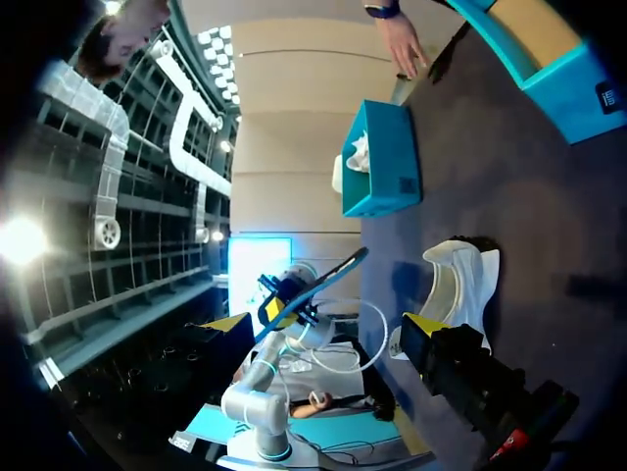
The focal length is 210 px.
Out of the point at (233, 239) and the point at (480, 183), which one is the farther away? the point at (233, 239)
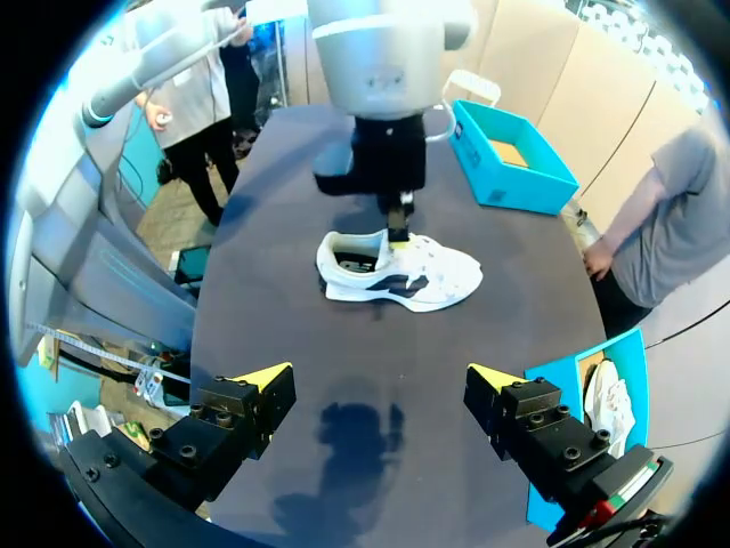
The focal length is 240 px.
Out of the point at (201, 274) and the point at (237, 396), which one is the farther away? the point at (201, 274)
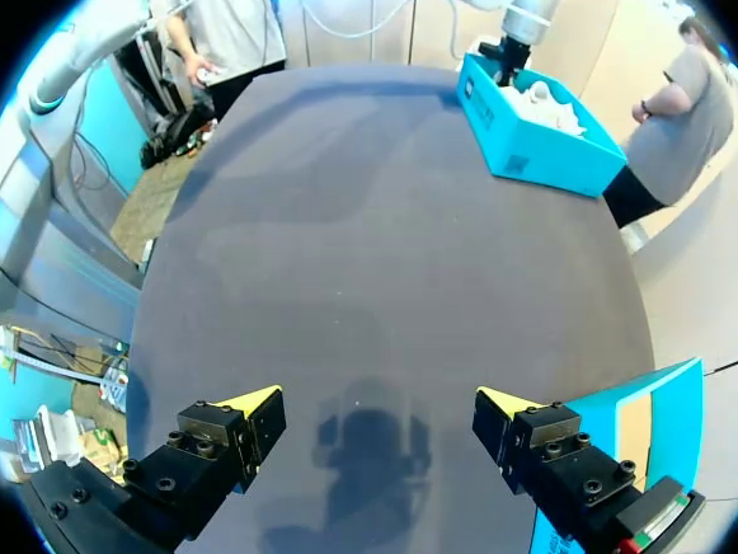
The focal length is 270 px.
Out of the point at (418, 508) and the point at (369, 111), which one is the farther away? the point at (369, 111)
